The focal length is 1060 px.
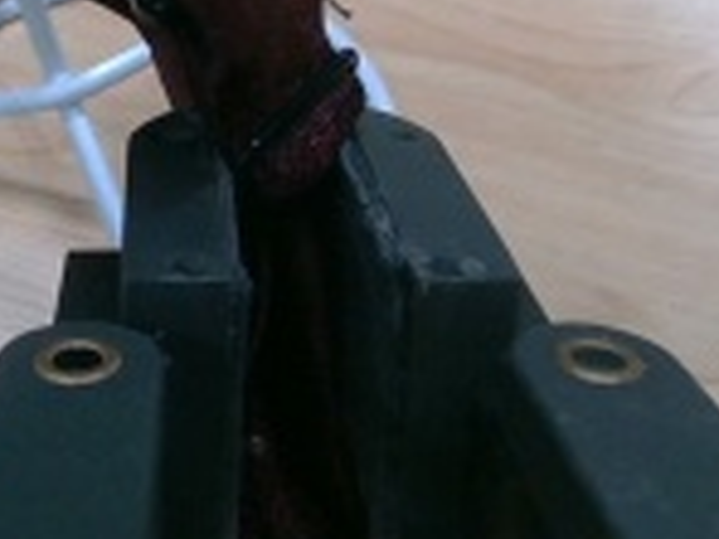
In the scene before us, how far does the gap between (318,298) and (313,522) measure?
20mm

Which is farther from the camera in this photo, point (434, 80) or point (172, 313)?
point (434, 80)

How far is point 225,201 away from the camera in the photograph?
0.09 metres

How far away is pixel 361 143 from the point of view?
0.10 metres

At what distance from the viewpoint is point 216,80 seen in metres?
0.10

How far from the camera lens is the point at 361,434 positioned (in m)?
0.09

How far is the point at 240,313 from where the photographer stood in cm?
7.9

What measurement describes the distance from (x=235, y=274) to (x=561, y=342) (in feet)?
0.08

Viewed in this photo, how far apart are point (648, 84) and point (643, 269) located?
46 millimetres

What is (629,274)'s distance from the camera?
0.22 meters

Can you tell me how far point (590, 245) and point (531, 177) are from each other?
0.064ft

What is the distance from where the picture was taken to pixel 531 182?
22.8 centimetres

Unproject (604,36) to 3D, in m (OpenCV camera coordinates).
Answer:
(0.055, -0.053, 0.246)

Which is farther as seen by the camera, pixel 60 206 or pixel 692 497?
pixel 60 206

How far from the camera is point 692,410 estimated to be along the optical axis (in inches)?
2.86

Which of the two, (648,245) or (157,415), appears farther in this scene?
(648,245)

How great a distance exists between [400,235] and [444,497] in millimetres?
20

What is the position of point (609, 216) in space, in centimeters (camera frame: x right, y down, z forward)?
(4.9, -1.1, 22.3)

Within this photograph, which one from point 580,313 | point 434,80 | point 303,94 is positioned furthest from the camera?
point 434,80

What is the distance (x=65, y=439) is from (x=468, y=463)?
0.03m

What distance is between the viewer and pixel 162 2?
3.70 inches

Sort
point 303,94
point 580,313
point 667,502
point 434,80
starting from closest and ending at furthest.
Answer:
1. point 667,502
2. point 303,94
3. point 580,313
4. point 434,80

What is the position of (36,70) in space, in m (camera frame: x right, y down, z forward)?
(-0.079, -0.049, 0.248)
